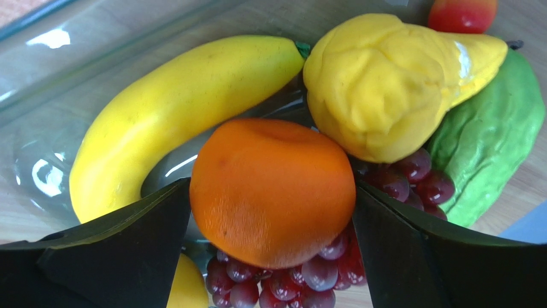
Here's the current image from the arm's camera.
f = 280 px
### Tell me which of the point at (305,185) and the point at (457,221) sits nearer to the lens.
point at (305,185)

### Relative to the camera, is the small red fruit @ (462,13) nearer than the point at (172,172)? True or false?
True

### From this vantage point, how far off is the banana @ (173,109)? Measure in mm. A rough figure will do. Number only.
111

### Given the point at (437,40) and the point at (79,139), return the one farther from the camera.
point at (79,139)

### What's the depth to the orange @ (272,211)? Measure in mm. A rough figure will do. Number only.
104

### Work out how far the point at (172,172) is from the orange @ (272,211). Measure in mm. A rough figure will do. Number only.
99

